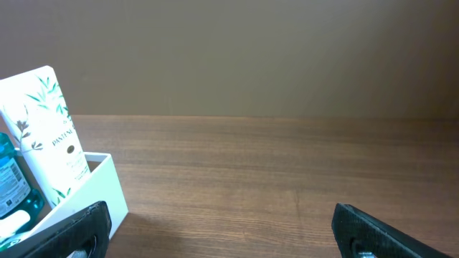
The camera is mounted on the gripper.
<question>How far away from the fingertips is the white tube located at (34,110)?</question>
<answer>0.225 m</answer>
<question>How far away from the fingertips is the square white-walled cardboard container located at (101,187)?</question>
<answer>0.237 m</answer>
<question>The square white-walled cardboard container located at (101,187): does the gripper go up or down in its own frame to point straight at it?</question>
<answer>down</answer>
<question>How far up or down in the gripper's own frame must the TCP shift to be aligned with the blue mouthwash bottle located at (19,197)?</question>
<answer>0.136 m down</answer>
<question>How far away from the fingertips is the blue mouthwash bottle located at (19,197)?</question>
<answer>0.345 m</answer>
